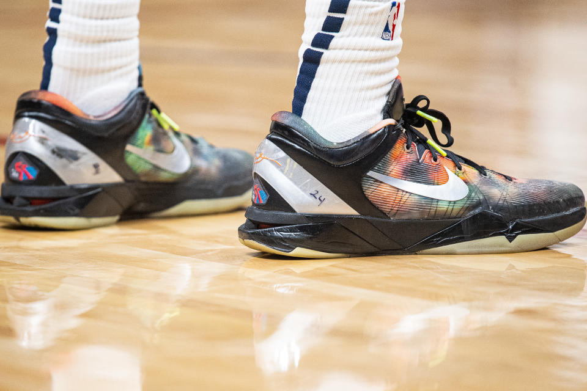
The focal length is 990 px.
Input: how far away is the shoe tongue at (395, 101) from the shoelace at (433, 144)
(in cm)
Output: 5.9 cm.
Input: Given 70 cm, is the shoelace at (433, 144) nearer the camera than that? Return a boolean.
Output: False
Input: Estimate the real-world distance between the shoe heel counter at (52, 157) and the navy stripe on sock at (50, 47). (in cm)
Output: 12.3 cm.
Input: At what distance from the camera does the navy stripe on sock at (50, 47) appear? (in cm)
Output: 102.2 cm.
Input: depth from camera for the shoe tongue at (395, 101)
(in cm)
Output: 89.2 cm.
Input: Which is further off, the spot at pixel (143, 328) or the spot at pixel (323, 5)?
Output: The spot at pixel (323, 5).
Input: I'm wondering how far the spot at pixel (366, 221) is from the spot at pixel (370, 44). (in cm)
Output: 15.5 cm.
